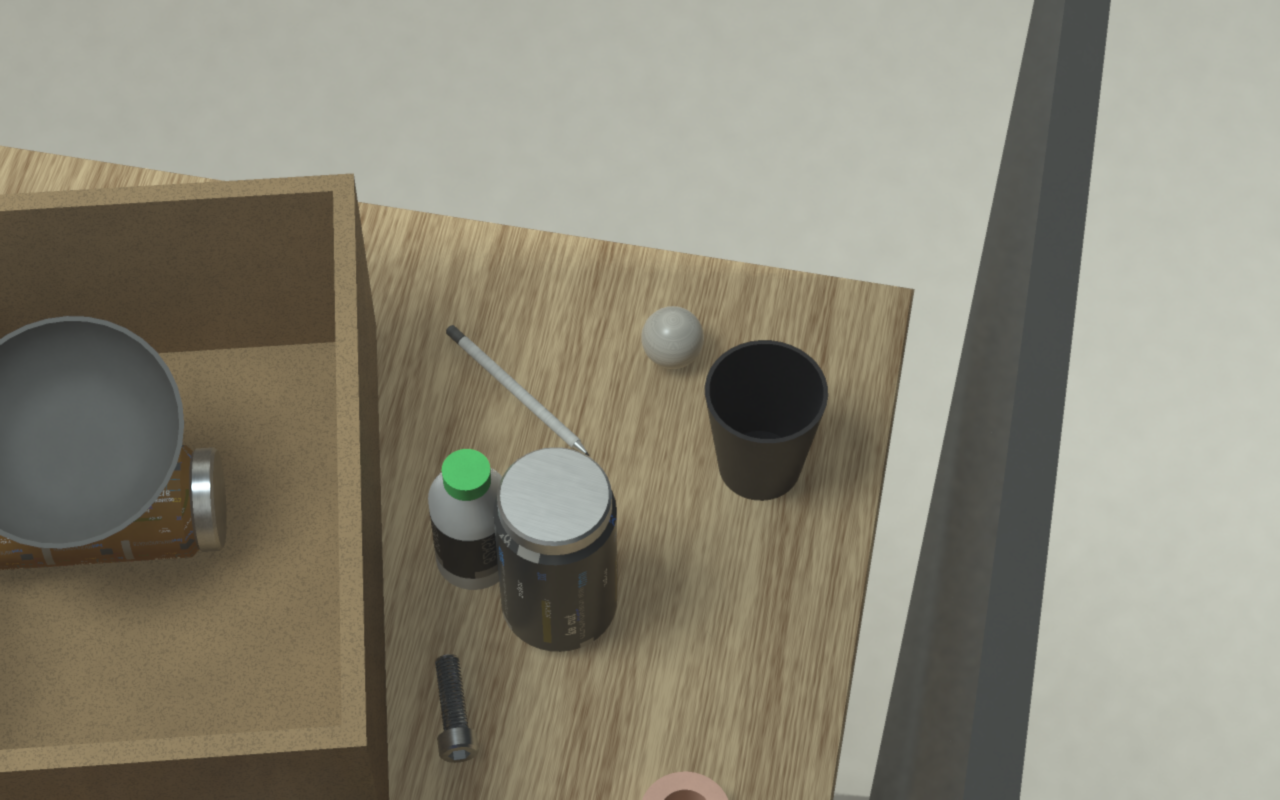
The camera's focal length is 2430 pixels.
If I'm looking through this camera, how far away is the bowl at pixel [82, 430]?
1.54 meters
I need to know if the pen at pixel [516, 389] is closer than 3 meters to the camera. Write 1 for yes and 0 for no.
1
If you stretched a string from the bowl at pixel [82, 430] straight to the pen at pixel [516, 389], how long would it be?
0.29 meters
